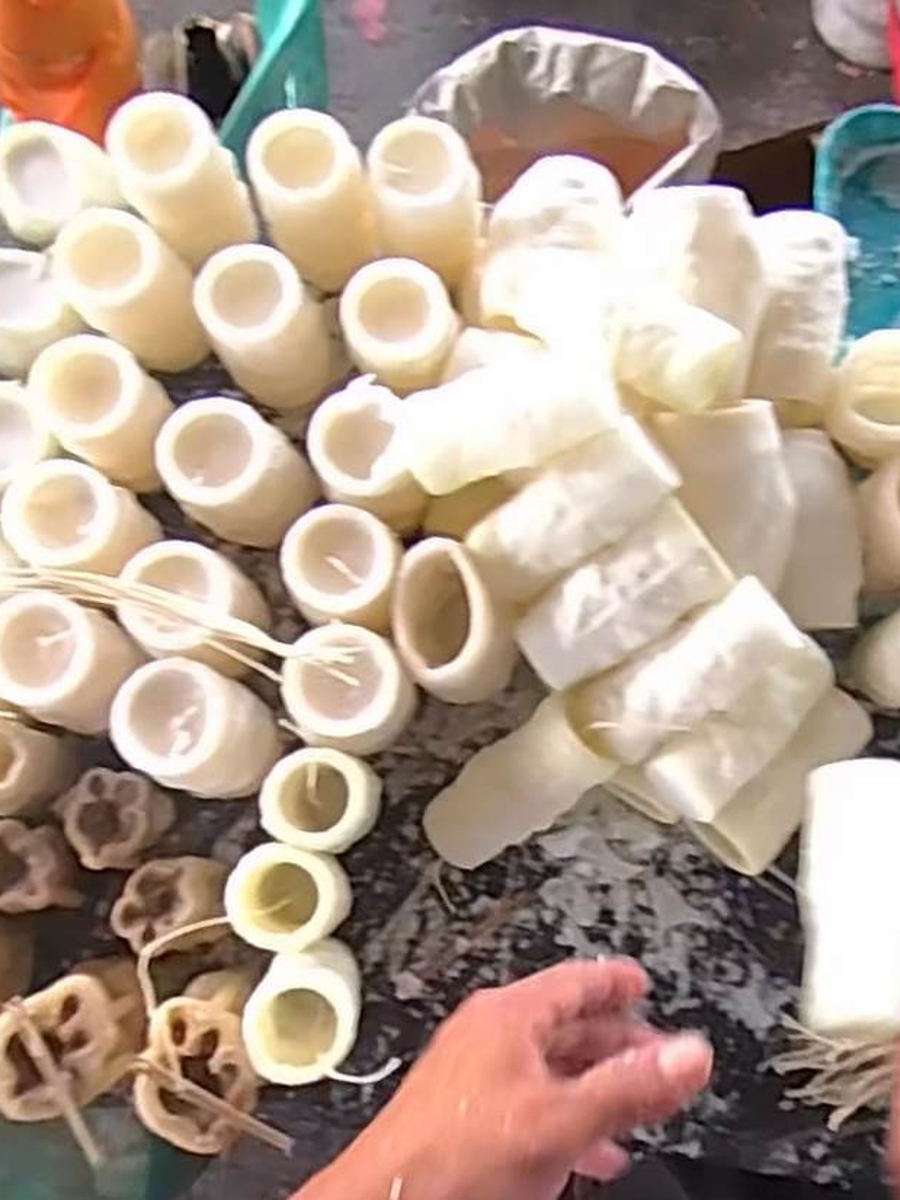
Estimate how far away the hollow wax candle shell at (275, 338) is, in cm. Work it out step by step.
Endpoints: (214, 254), (319, 399)
Physical size ≈ 10.7 cm
Size in pixels = √((319 − 214)² + (399 − 254)²) = 179 px
Focal length ≈ 1020 px
Depth = focal length × physical size ÷ size in pixels = 1020 × 10.7 ÷ 179 = 61.0 cm
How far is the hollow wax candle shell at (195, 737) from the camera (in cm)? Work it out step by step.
Endpoints: (118, 689), (268, 771)
Physical size ≈ 9.2 cm
Size in pixels = √((268 − 118)² + (771 − 689)²) = 171 px
Depth = focal length × physical size ÷ size in pixels = 1020 × 9.2 ÷ 171 = 54.9 cm
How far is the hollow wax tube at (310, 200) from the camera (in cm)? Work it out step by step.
Endpoints: (281, 110), (341, 290)
Physical size ≈ 11.4 cm
Size in pixels = √((341 − 281)² + (290 − 110)²) = 190 px
Depth = focal length × physical size ÷ size in pixels = 1020 × 11.4 ÷ 190 = 61.2 cm
